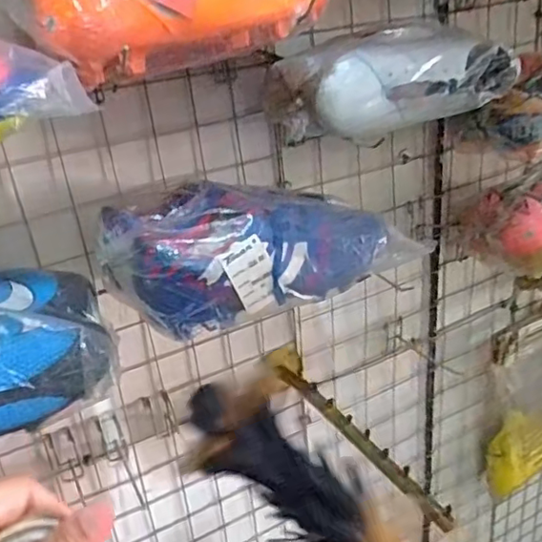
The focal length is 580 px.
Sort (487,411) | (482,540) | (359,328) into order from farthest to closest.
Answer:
(482,540) > (487,411) > (359,328)

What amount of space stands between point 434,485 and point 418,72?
78.5cm

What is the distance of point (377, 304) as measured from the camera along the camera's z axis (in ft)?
2.780

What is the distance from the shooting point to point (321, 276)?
1.757ft

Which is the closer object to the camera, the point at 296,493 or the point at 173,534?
the point at 296,493

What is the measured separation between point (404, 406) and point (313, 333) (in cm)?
24.4

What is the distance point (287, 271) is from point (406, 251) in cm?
13.2

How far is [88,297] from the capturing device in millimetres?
517

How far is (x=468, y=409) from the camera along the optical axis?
1034 mm

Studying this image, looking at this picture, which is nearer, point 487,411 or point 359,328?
point 359,328

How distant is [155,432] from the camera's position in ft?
2.350

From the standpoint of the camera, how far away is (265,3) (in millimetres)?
439

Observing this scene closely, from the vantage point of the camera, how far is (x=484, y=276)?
955 mm

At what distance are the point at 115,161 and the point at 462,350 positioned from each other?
667 mm

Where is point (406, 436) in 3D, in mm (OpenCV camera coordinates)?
(229, 280, 977)

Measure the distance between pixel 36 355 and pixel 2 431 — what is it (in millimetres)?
62

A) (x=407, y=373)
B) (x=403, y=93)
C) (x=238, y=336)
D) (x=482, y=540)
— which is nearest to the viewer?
(x=403, y=93)

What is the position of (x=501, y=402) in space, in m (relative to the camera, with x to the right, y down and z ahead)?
(0.409, 0.234, 1.041)

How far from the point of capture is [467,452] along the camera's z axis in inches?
42.41

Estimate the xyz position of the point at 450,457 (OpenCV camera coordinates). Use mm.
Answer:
(327, 340, 1058)

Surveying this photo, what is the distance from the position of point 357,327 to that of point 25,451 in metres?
0.470

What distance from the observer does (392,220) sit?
81.0 centimetres
